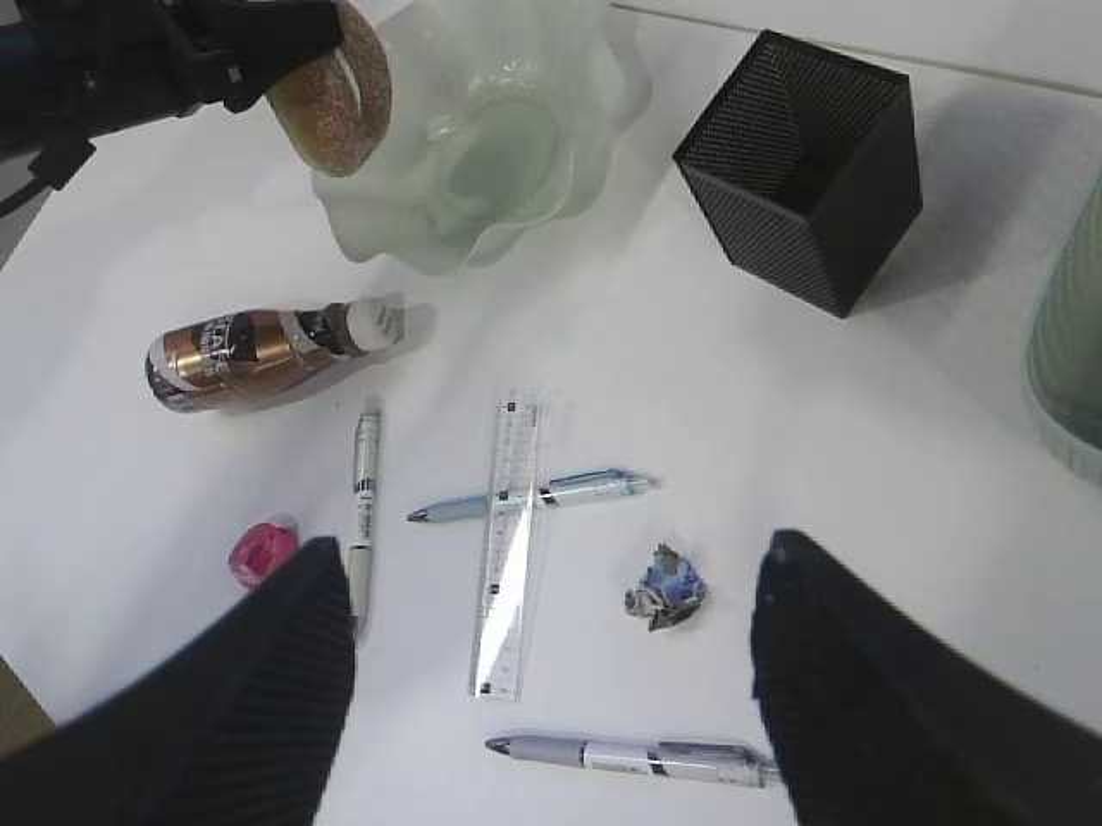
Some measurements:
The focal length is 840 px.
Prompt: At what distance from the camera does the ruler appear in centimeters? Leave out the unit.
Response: 45.9

